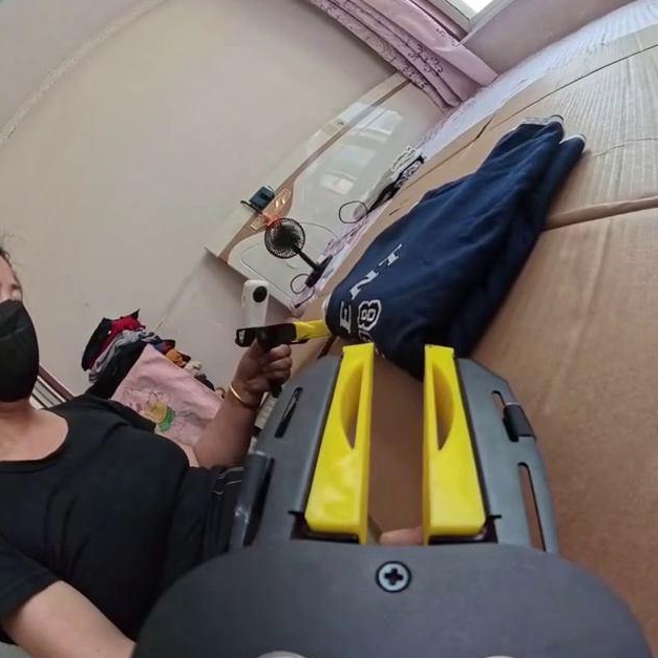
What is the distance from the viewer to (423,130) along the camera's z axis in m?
1.705

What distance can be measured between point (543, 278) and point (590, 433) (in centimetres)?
10.7

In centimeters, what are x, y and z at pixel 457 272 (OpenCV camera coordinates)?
(8.4, -3.9, 18.1)

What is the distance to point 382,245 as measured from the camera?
35.7 centimetres

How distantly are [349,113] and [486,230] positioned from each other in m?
1.973

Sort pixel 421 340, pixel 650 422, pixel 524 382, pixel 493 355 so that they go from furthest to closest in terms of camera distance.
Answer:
pixel 421 340 → pixel 493 355 → pixel 524 382 → pixel 650 422

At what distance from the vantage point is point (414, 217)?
320 mm

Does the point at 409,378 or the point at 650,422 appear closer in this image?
the point at 650,422

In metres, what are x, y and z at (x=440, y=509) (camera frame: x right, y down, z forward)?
(0.024, 0.041, 0.055)

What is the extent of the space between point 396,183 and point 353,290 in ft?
3.161

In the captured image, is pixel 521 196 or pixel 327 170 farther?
pixel 327 170

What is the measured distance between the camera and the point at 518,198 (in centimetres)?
17.6

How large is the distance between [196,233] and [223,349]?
2.060ft

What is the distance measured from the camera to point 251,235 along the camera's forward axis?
1450 mm

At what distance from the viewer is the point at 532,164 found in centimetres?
17.6

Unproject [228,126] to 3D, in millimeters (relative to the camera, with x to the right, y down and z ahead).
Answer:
(-649, -1188, 1502)

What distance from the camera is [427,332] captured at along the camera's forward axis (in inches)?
7.31

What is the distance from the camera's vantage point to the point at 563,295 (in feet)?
0.424

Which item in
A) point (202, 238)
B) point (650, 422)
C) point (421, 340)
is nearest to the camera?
point (650, 422)

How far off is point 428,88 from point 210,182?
5.312 ft

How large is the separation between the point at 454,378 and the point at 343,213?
1.348m

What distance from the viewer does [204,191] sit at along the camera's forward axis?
148.5 cm
